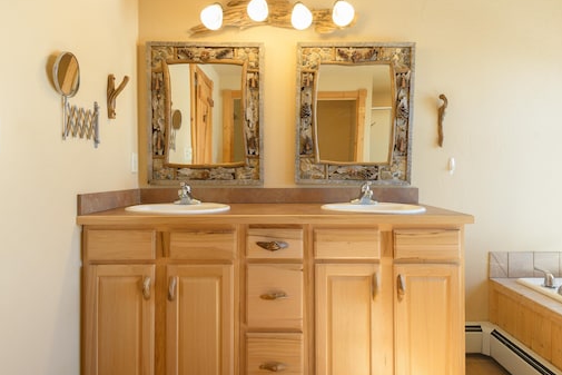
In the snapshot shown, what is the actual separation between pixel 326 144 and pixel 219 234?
882 millimetres

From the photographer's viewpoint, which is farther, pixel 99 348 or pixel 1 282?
pixel 99 348

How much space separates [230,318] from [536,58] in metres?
2.16

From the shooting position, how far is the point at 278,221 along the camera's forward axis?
159cm

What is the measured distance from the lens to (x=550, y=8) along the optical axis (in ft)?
7.04

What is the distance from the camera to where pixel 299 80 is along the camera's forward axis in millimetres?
2142

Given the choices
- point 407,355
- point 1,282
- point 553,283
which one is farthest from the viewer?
point 553,283

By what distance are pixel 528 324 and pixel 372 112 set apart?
1.34 m

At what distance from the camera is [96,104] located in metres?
1.73

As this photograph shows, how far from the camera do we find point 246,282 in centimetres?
160

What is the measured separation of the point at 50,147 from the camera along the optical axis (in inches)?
55.1

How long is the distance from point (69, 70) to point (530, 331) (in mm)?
2392

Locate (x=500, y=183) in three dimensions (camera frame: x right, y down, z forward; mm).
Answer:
(1260, -27, 2202)

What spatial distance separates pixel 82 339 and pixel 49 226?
0.53 m

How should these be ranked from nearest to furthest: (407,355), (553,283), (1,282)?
(1,282), (407,355), (553,283)

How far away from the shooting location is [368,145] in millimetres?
2159

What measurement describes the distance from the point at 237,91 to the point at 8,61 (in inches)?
46.0

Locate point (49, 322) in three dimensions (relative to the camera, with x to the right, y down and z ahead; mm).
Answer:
(-833, 484, 1411)

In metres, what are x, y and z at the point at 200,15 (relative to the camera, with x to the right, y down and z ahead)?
(-0.44, -0.95, 2.11)

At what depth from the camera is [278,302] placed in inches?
62.9

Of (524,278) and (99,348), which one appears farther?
(524,278)

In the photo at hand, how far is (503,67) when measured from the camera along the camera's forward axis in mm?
2165
